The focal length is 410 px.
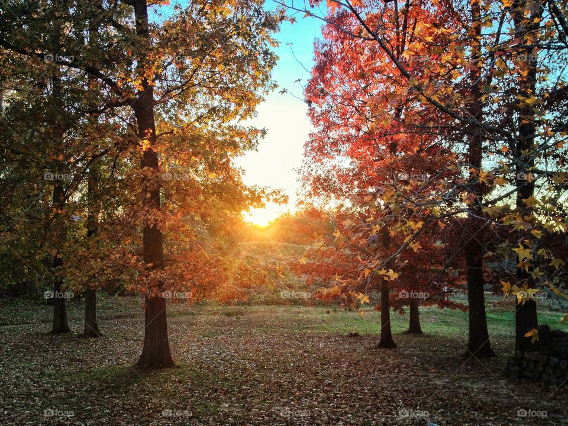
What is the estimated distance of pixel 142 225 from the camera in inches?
474

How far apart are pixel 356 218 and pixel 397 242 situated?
11853 mm

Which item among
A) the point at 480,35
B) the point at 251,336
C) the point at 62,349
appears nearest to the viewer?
the point at 480,35

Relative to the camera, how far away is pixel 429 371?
13805 mm

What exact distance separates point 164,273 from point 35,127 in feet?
18.7

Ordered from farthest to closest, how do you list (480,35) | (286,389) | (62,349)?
1. (62,349)
2. (286,389)
3. (480,35)

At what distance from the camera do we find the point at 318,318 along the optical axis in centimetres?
2980

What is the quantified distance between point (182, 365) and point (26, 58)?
1067 cm

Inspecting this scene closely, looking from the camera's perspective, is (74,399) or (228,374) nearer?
(74,399)

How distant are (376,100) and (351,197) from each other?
1406mm

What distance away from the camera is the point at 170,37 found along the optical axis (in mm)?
12133

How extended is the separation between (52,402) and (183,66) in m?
9.89

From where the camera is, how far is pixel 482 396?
35.9ft

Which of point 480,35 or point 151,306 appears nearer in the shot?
point 480,35

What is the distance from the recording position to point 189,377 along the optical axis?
1282 cm

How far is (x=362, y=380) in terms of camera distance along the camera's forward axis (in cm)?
1273

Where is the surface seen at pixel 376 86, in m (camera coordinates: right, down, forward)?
(3.03, -4.16, 13.42)

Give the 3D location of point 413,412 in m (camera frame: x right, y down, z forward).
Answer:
(3.05, 4.68, 9.58)

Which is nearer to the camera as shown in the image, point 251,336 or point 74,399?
point 74,399

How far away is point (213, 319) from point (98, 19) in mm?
21970

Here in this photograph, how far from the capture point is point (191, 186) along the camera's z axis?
1301 cm

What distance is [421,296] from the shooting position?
16.0 meters

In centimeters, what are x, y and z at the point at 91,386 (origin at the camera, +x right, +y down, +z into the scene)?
(-564, 508, 1194)
